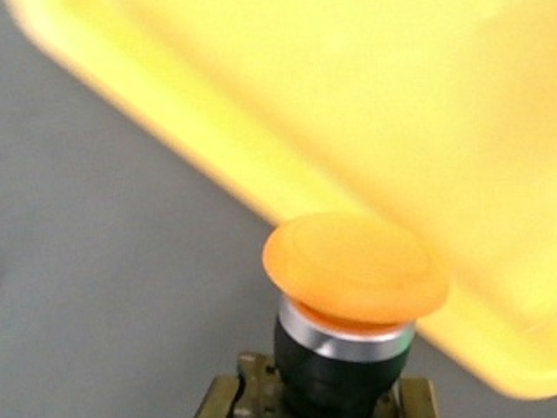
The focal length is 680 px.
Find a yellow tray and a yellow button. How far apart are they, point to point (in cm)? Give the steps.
Yellow tray: pixel (545, 18), depth ≈ 31.4 cm
Yellow button: pixel (359, 270), depth ≈ 13.3 cm
Difference across the image ≈ 13.0 cm
Depth difference = 31.4 - 13.3 = 18.1 cm
Distance = √(difference across the image² + depth difference²) = √(13.0² + 18.1²) = 22.3 cm
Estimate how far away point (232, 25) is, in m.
0.296
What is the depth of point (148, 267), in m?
0.331
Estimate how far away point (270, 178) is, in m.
0.295
